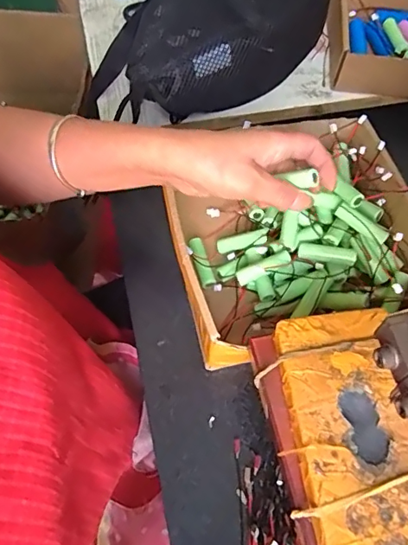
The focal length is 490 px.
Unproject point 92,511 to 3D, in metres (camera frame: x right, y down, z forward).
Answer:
(-0.075, 0.160, 0.333)

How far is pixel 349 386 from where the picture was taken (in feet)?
1.011

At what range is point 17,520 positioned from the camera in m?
0.227

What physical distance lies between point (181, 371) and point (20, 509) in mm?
195

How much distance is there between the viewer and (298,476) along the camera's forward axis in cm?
29.6

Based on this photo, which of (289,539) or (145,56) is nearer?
(289,539)

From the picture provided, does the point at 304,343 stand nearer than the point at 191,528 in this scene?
Yes

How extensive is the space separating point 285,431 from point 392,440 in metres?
0.063

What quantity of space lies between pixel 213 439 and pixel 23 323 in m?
0.188

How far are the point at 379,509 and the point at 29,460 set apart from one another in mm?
191

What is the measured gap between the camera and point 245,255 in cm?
44.4

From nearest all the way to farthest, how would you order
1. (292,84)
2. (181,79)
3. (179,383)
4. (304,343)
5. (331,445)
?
(331,445) → (304,343) → (179,383) → (181,79) → (292,84)

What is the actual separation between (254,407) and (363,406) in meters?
0.114

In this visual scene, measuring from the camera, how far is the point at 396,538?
269 millimetres

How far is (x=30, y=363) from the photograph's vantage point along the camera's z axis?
261 mm

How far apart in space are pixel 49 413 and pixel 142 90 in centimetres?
31.6

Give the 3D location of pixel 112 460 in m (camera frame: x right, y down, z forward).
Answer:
(-0.068, 0.141, 0.371)

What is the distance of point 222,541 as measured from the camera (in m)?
0.351

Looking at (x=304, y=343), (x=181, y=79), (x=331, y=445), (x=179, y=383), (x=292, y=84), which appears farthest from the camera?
(x=292, y=84)

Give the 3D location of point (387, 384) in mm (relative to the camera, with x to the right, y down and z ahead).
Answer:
(116, 70, 309)

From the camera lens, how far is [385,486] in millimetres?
280

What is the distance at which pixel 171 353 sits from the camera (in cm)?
41.7

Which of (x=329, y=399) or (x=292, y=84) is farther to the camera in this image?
(x=292, y=84)
